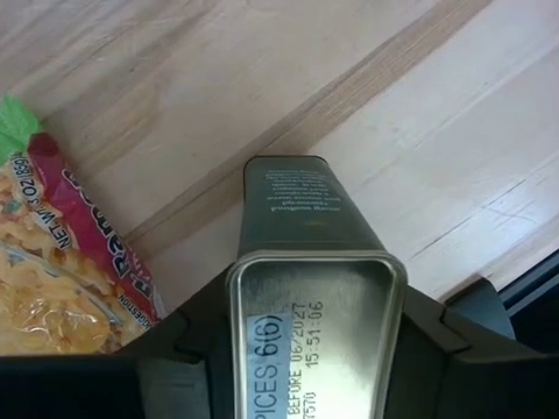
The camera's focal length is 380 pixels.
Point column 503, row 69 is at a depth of 15.4 cm.
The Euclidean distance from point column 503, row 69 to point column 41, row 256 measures 17.9 cm.
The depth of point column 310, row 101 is 14.0 cm.
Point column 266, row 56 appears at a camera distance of 13.0 cm.
